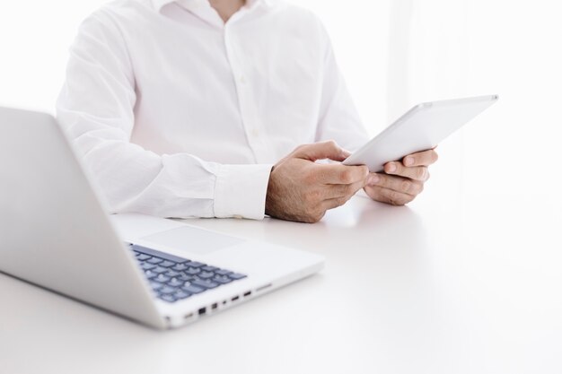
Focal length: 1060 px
Say how far the shirt cuff at (241,191) is from the white tablet at (418,131).
Answer: about 1.0 feet
Determine the length of the white tablet at (418,131).
Answer: about 0.8 feet
